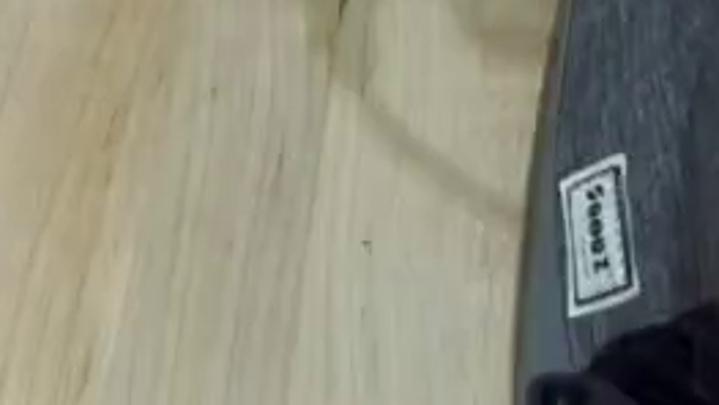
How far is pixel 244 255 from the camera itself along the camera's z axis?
10.99 inches

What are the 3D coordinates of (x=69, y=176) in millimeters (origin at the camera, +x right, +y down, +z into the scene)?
(-79, -7, 292)

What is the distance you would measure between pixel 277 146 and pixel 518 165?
7.0 centimetres

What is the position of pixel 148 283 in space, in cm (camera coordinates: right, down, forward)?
(-5.5, 2.2, 27.6)

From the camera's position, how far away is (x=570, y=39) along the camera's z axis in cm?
25.3

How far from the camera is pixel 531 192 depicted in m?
0.28

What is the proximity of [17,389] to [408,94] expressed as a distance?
0.14m

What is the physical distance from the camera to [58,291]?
0.902 feet

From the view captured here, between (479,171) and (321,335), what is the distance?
2.67 inches

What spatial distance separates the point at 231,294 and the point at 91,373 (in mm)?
40

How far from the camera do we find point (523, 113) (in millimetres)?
302

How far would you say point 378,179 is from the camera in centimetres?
29.1

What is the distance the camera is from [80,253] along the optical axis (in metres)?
0.28

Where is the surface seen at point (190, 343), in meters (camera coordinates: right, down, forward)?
(-0.043, 0.037, 0.267)

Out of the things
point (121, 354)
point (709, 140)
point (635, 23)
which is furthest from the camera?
point (121, 354)

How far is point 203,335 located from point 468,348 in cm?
7.0

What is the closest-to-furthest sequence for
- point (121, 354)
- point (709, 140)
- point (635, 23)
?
point (709, 140) → point (635, 23) → point (121, 354)

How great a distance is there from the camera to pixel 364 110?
0.30 m

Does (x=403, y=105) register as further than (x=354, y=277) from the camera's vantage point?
Yes

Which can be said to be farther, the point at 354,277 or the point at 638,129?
the point at 354,277

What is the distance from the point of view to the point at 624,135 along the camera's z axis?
21.9 cm

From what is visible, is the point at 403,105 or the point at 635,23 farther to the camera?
the point at 403,105
